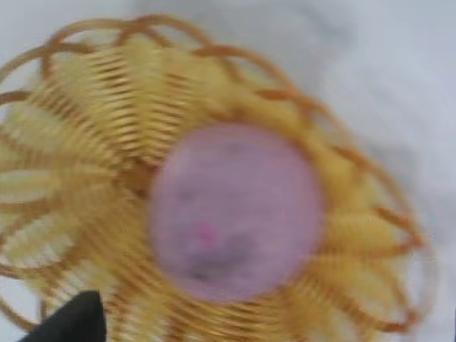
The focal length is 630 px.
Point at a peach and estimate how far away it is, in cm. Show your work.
Location: (237, 212)
Edge pixels: (236, 124), (236, 302)
Size in pixels = 302 - 124 = 178 px
True size ≈ 7.1 cm
Depth = focal length × true size / size in pixels = 630 × 7.1 / 178 = 25.1 cm
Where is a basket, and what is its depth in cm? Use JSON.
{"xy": [34, 190], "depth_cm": 25.9}
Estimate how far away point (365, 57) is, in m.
0.26
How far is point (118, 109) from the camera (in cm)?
25.3
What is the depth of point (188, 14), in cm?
25.8
